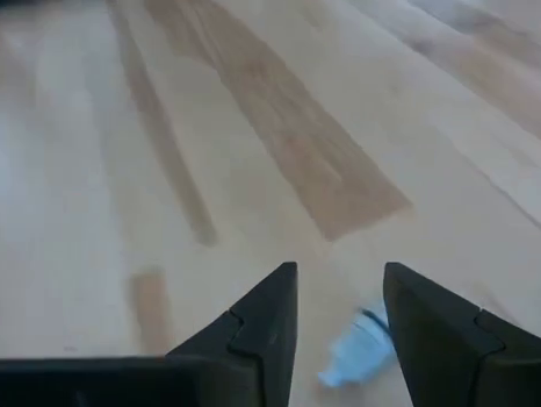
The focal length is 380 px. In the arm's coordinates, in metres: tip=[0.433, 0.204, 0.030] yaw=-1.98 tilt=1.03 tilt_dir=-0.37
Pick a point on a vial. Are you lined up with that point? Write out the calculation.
Vial: at (356, 344)
Spot straight below the gripper: (340, 334)
Error right in the picture ≈ 0.004 m
Error up in the picture ≈ -0.009 m
Picture right, in the arm's axes = (cos(yaw), sin(yaw)) = (cos(-1.98), sin(-1.98)) = (-0.398, -0.917)
Picture up, in the arm's axes = (-sin(yaw), cos(yaw)) = (0.917, -0.398)
Move = error right × picture right + error up × picture up = 0.004 × (-0.398, -0.917) + (-0.009) × (0.917, -0.398) = (-0.010, 0.000) m
Goal = tip + move = (0.433, 0.204) + (-0.010, 0.000) = (0.423, 0.204) m
Distance to move = √((-0.010)² + 0.000²) = 0.010 m
Lined up (within 0.02 m)? 0.010 < 0.02, so yes
